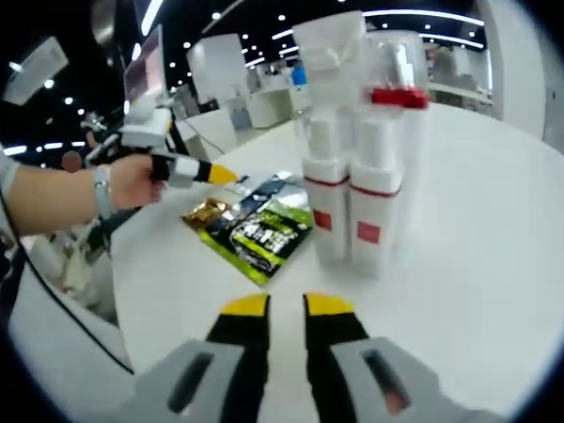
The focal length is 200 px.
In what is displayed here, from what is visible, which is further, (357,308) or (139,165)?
(139,165)

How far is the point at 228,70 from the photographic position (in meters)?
3.15

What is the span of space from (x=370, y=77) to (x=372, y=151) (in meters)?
0.06

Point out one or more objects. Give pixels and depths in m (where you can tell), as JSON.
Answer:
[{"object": "white table", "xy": [494, 256]}, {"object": "green sachet", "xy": [259, 237], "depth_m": 0.208}]

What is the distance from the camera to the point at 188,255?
8.49 inches

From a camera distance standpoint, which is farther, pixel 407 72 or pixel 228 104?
pixel 228 104

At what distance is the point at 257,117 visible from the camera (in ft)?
10.50

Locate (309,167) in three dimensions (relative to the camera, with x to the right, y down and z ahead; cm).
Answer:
(1.6, -2.6, 11.3)

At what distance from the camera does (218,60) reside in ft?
9.65

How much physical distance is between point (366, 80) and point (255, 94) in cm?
345.8

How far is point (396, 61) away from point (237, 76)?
433.1cm

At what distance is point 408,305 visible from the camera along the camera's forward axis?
11.3cm

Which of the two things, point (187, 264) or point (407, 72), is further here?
point (187, 264)

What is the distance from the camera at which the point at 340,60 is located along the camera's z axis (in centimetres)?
10.0

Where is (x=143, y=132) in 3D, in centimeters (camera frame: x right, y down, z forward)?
(-18.2, -10.2, 19.4)

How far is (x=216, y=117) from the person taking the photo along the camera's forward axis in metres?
1.87

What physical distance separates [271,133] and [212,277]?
0.46 m

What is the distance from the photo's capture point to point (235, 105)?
356.5 centimetres
